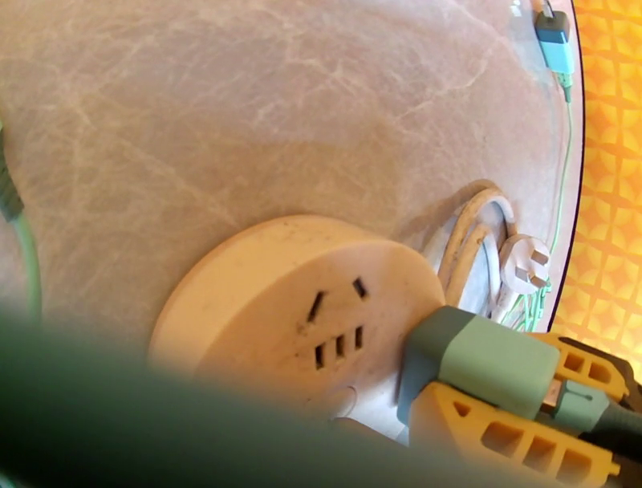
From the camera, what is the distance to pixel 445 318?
3.90 inches

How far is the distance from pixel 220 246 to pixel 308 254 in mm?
26

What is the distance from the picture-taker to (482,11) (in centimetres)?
12.4

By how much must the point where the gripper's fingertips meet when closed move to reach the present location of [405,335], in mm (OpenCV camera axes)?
(23, -24, 9)

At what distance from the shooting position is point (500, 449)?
65 millimetres

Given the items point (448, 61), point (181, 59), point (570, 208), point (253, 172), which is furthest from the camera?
point (570, 208)

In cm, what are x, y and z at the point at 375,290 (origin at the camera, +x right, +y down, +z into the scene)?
(1.3, 0.9, 8.5)

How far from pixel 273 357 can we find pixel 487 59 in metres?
0.169

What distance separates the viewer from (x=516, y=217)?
0.659ft

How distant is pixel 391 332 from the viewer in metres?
0.094

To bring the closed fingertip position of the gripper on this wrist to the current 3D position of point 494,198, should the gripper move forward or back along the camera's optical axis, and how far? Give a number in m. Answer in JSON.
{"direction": "forward", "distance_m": 0.069}

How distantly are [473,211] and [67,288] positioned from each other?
0.160 metres

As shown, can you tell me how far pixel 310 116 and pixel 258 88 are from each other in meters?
0.018

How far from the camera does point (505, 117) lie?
160 mm

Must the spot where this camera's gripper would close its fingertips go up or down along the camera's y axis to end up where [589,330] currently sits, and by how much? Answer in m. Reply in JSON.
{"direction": "down", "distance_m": 0.074}

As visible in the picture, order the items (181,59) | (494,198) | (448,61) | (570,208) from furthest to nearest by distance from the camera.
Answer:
(570,208), (494,198), (448,61), (181,59)

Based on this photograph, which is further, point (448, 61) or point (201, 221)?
point (448, 61)

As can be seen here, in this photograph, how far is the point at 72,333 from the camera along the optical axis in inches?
2.61

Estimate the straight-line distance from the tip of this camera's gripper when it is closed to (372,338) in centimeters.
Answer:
2.8

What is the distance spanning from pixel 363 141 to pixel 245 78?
44mm

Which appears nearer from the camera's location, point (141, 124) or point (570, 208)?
point (141, 124)

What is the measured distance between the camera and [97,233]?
2.58 inches

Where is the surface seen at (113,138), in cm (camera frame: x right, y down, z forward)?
(-4.8, -2.7, 6.1)

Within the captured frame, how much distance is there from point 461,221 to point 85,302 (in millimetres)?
148

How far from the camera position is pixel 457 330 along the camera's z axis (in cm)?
9.1

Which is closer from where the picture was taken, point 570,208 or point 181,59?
point 181,59

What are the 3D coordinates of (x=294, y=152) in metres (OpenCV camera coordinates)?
(-0.008, -0.029, 0.092)
